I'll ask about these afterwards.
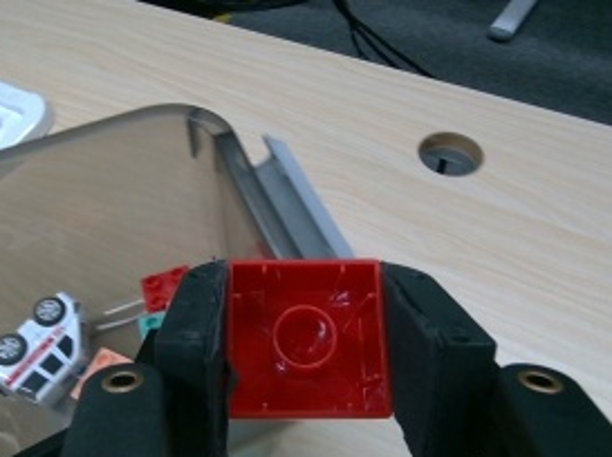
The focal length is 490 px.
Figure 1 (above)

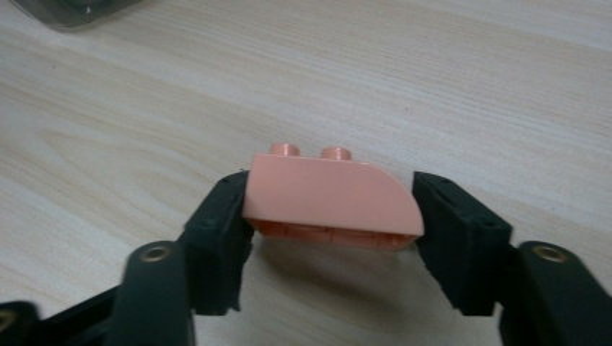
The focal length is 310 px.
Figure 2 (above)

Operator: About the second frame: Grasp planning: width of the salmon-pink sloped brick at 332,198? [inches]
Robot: 1.7 in
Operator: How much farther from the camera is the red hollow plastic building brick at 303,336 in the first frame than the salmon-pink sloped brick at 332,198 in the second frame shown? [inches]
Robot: 0.8 in
